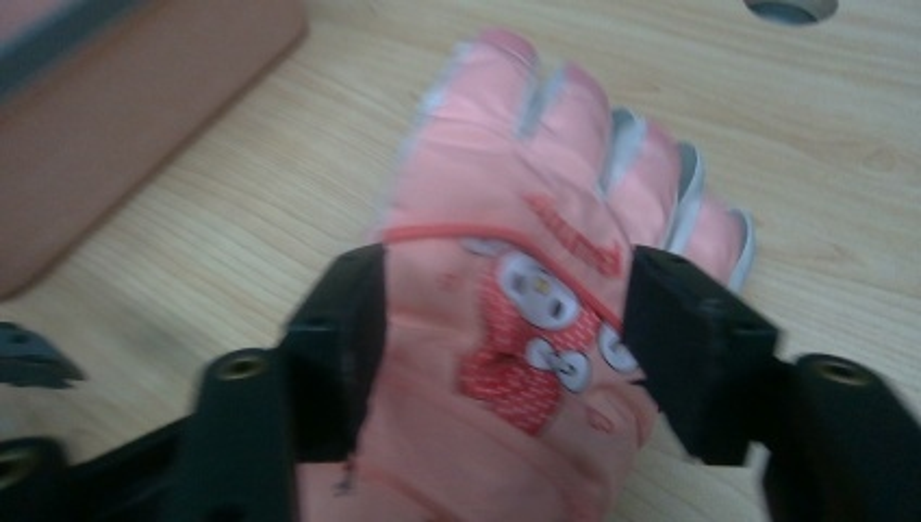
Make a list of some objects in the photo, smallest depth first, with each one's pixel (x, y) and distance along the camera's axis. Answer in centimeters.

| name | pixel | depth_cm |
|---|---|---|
| pink glove | [515, 216] | 14.2 |
| pink box | [96, 96] | 21.5 |

